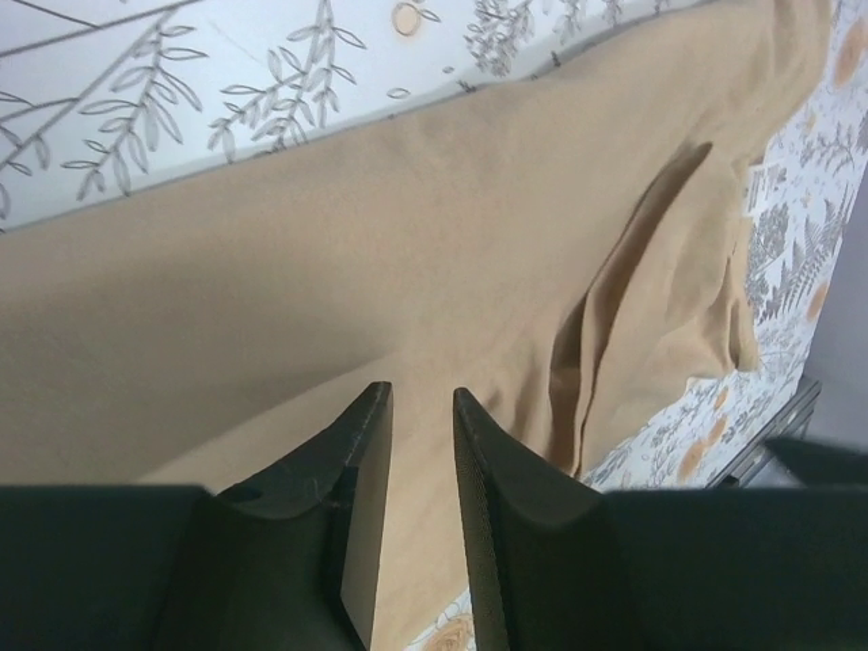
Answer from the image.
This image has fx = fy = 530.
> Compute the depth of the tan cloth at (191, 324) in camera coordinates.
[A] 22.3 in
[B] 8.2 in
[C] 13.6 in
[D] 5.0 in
[D]
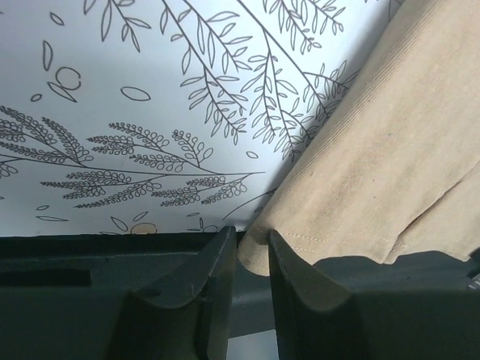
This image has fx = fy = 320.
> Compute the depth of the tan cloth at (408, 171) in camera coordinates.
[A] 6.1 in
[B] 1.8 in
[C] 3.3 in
[A]
